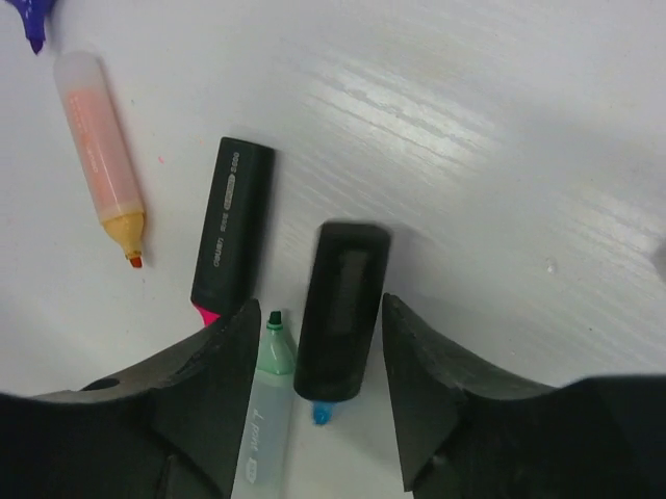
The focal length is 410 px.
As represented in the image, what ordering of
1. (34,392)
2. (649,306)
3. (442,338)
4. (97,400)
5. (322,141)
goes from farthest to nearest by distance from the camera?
(34,392), (322,141), (649,306), (442,338), (97,400)

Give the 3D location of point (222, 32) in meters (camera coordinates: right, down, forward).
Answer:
(-0.046, -0.089, 0.165)

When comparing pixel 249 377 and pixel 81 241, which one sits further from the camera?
pixel 81 241

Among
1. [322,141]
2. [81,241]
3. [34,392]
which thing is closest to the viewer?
[322,141]

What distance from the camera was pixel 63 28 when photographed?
0.197m

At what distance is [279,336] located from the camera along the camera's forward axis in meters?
0.176

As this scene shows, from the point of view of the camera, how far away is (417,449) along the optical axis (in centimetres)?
8.4

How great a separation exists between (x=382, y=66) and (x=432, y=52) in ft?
0.057

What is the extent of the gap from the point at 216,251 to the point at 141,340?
8.6 cm

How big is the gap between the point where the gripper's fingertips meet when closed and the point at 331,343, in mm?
14

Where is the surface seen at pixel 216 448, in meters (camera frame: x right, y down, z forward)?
(-0.027, 0.045, 0.092)

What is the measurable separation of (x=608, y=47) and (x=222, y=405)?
0.145 m

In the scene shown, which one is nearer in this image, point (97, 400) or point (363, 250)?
point (97, 400)

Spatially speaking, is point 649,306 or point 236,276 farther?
point 236,276

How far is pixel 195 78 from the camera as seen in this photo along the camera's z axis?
0.174 meters

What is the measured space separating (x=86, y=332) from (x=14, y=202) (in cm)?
8.8

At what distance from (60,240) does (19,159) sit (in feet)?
0.171

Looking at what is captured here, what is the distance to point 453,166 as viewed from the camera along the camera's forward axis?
0.140 metres

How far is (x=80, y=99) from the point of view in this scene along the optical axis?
0.620 feet

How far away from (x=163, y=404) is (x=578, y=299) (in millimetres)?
127

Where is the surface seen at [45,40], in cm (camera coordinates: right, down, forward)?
(-14.0, -10.2, 19.6)

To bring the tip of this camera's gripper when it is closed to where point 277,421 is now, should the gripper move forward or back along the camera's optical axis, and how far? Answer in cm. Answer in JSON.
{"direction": "forward", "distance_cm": 3.1}

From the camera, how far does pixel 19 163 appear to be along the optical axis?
9.04 inches

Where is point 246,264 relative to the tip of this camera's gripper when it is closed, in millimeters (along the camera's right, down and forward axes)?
(-31, -14, 21)

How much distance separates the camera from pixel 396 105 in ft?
0.472

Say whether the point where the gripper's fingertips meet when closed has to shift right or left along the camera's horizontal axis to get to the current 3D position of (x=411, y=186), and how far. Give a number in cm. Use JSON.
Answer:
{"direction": "right", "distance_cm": 3.3}

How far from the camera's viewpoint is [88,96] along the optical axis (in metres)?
0.189
